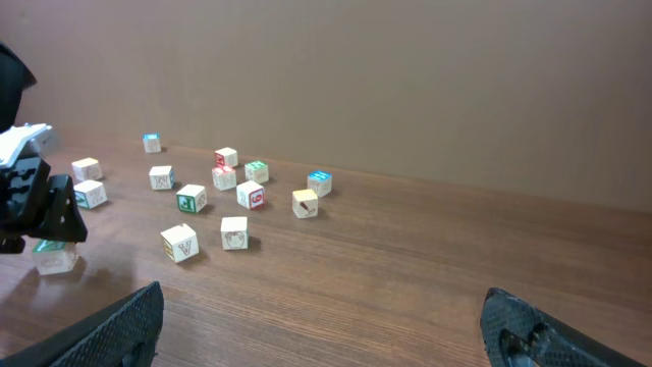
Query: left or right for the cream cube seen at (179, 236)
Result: left
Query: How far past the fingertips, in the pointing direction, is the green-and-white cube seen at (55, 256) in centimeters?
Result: 21.4
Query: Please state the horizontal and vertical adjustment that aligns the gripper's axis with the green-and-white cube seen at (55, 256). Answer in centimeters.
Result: 29.0 left and 14.8 down
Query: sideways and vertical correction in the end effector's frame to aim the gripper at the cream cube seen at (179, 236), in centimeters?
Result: 16.8 left and 14.4 down
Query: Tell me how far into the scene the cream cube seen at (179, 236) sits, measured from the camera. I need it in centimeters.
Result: 38.2
